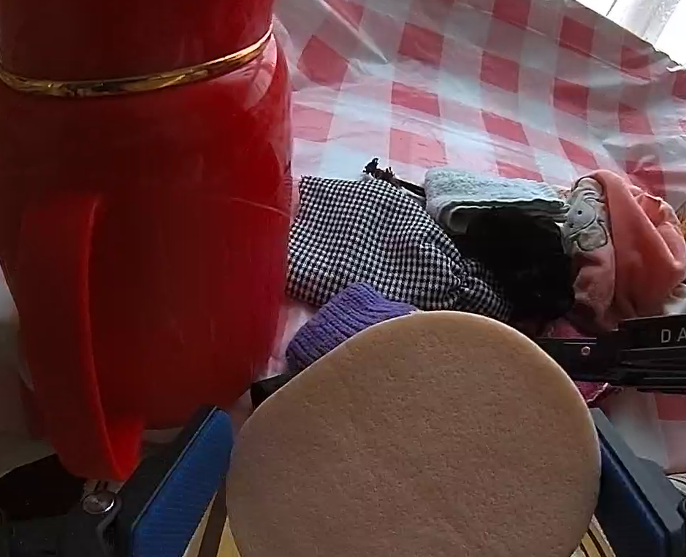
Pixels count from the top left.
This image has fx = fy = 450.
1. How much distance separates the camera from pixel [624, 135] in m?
0.525 m
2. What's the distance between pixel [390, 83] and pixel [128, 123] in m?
0.441 m
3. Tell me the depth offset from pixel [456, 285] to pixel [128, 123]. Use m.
-0.158 m
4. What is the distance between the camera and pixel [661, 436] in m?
0.256 m
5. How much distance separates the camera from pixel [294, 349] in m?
0.232 m
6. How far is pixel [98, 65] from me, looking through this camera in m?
0.086 m
